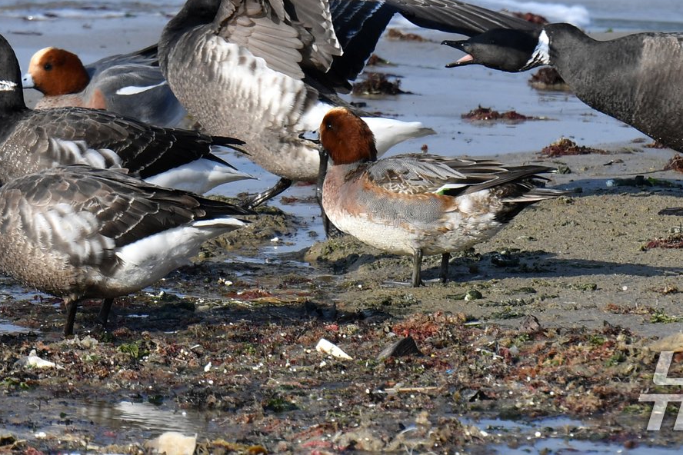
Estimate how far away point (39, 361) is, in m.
10.398
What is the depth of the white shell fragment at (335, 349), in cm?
1056.2
